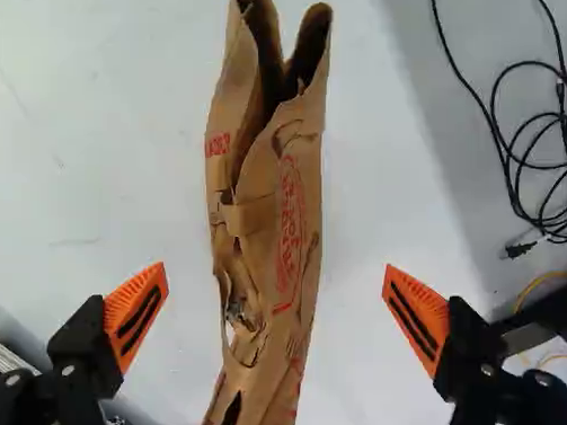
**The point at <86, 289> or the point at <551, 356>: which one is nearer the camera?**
The point at <86, 289> is nearer.

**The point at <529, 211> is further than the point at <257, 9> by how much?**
The gap is 42.3 centimeters.

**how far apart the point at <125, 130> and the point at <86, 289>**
I get 28.3 centimeters.

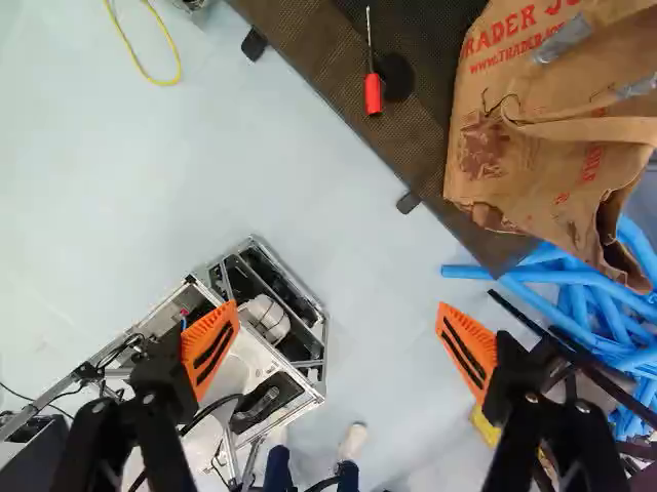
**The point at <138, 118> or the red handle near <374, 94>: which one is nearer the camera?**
The red handle near <374, 94> is nearer.

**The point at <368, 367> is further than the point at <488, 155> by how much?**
The gap is 100.6 centimeters.

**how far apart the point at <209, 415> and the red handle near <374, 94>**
I get 71.9 centimeters.

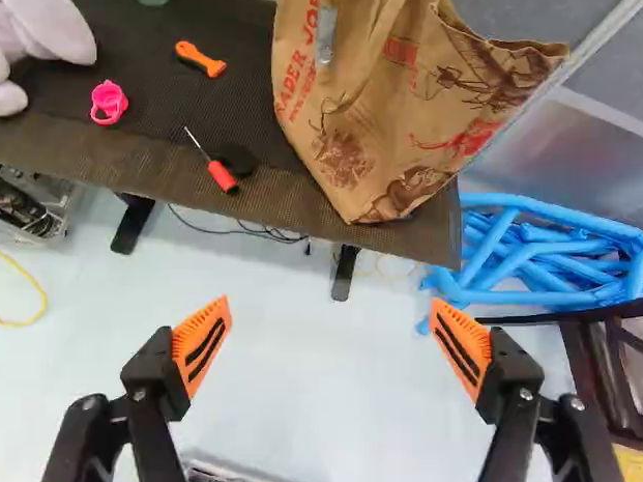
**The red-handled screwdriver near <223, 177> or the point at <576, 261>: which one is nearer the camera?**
The red-handled screwdriver near <223, 177> is nearer.

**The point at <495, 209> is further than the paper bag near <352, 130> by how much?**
The gap is 78.2 centimeters.

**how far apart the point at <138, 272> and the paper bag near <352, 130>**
I get 99.0 centimeters.

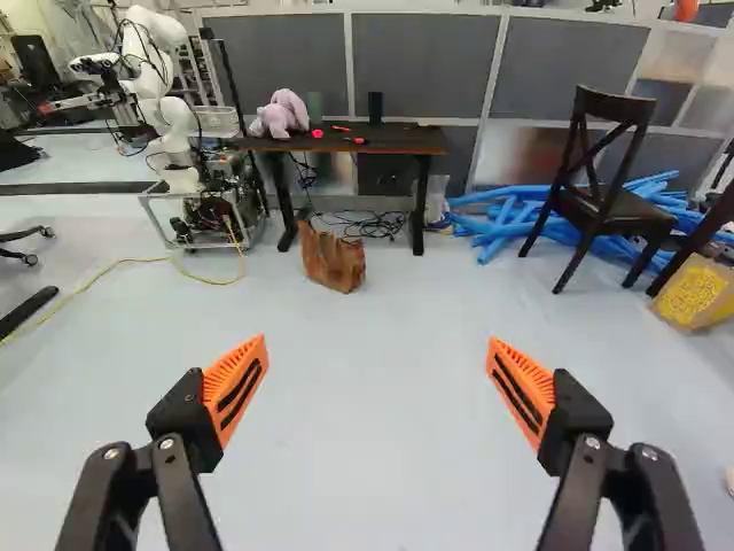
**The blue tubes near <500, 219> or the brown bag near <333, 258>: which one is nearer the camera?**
The brown bag is nearer.

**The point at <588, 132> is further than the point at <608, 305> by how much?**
The gap is 38.7 centimeters.

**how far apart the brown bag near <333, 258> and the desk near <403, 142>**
I get 68.1 centimeters.

